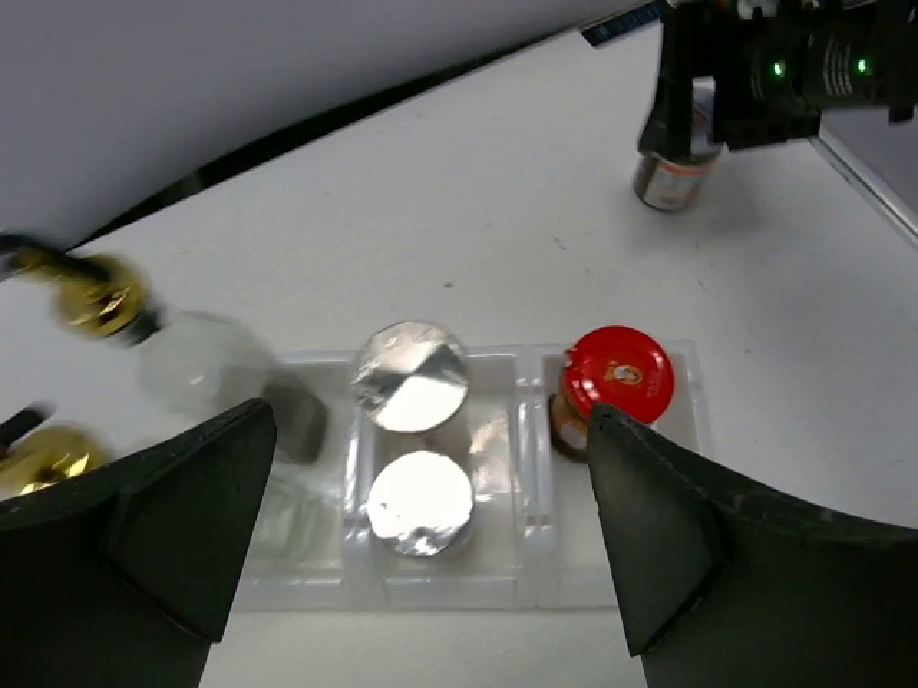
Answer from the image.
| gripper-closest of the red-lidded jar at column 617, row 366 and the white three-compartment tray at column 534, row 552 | The red-lidded jar |
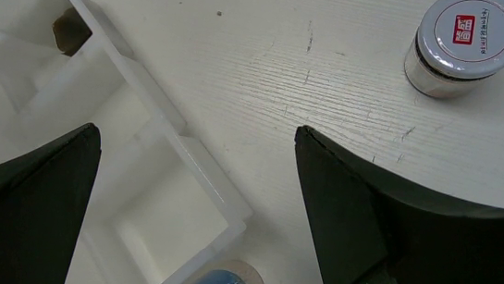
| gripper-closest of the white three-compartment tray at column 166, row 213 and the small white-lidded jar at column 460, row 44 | The small white-lidded jar |
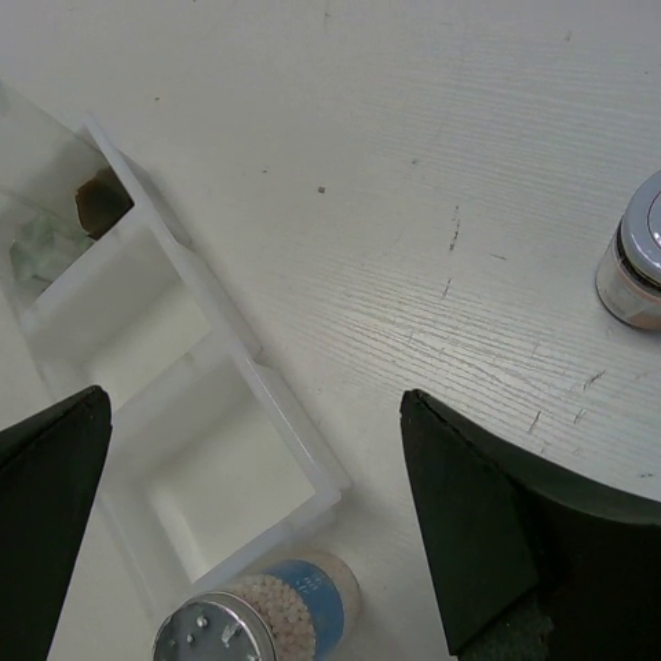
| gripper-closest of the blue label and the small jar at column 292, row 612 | The small jar |
